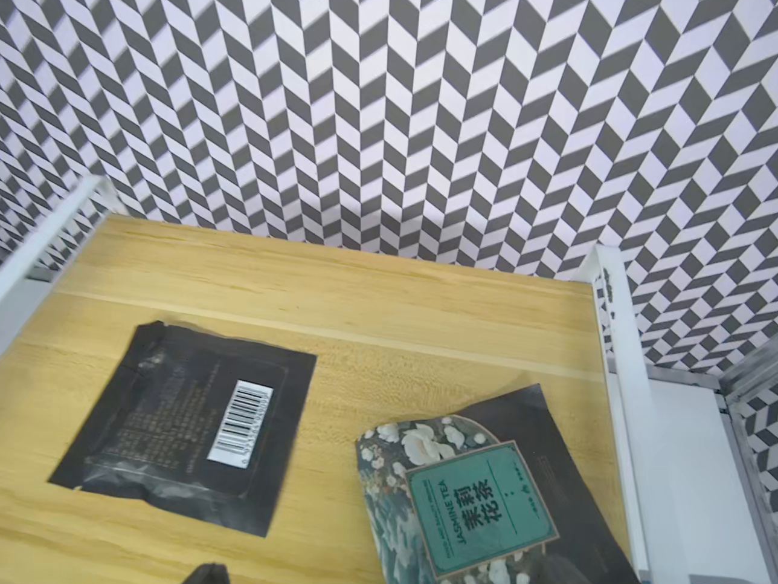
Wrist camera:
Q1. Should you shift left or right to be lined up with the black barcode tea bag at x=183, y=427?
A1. Confirmed: left.

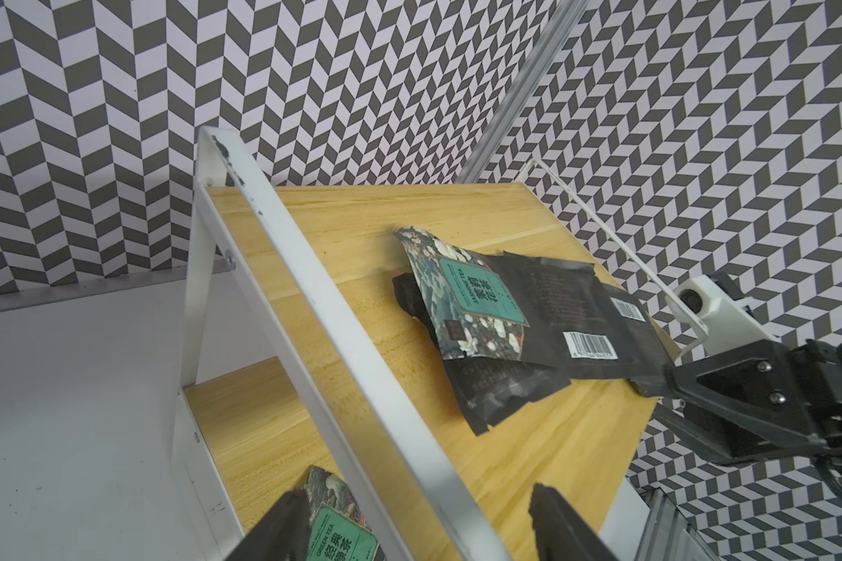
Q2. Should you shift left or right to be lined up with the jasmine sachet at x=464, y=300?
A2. Confirmed: right.

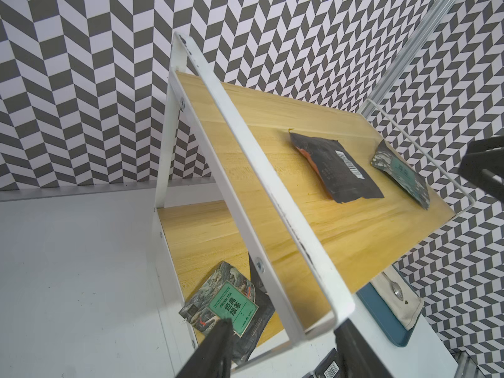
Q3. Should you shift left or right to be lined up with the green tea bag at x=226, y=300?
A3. Confirmed: left.

